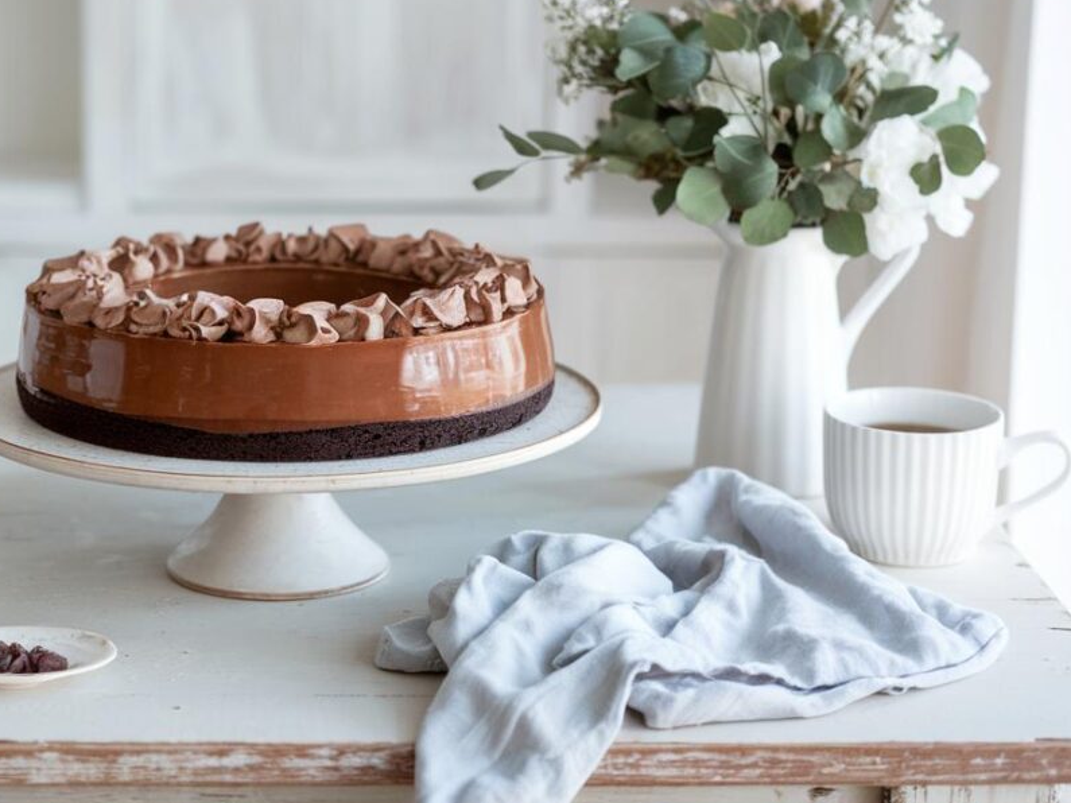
Q1. Exceeds 0.2 m in width: the ribbed mug seen at (920,472)?
A1. No

Q2. What distance separates the white ceramic pitcher seen at (780,356) from the camera?
A2. 1.39 m or so.

Q3. Depth reading at the chocolate cake seen at (283,346)?
A3. I'd estimate 1.19 m.

Q4. The chocolate cake seen at (283,346) — how long is it?
A4. It's about 0.24 m long.

